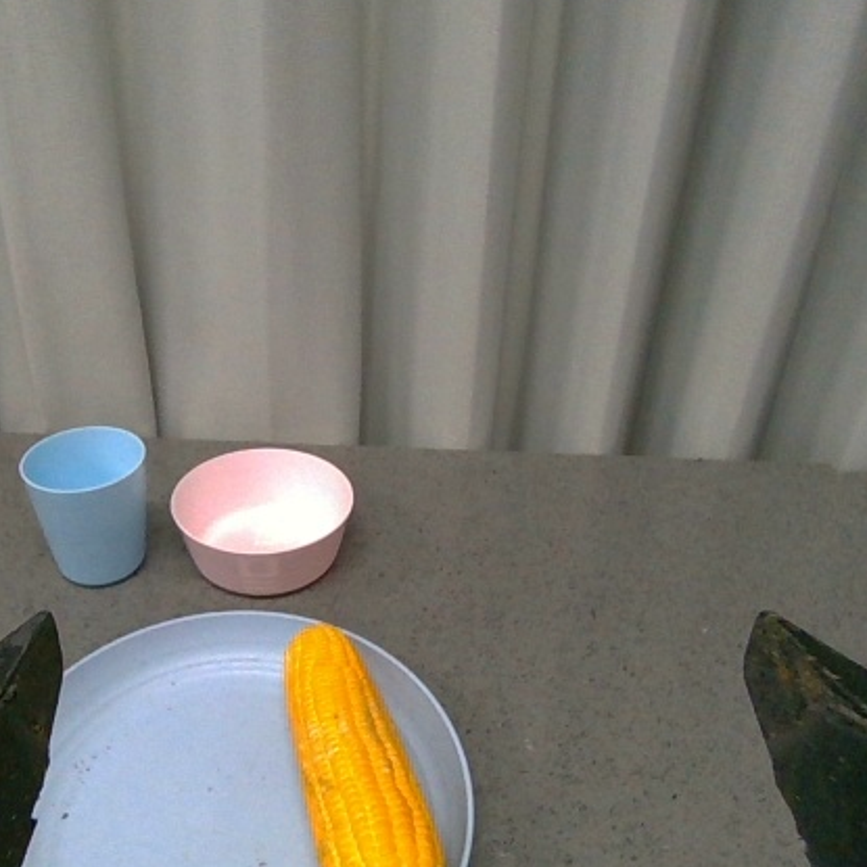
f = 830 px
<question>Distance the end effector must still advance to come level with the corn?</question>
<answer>13.5 cm.</answer>
